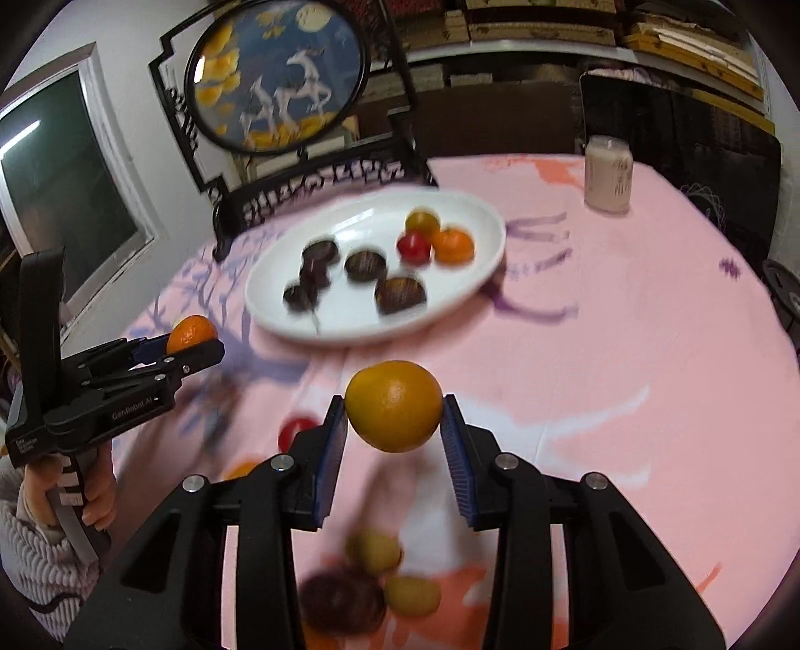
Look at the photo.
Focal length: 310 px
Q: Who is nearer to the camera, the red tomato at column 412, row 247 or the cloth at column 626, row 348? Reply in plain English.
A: The cloth is closest.
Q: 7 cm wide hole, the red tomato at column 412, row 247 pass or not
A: yes
